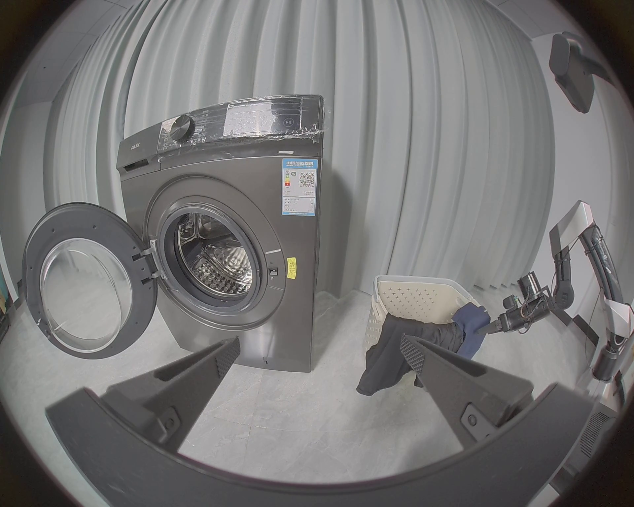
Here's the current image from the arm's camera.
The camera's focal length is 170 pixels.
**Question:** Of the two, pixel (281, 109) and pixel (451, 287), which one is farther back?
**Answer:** pixel (451, 287)

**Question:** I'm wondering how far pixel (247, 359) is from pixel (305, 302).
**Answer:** 14.8 in

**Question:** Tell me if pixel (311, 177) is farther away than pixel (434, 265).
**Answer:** no

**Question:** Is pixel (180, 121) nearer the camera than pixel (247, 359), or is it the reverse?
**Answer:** pixel (180, 121)

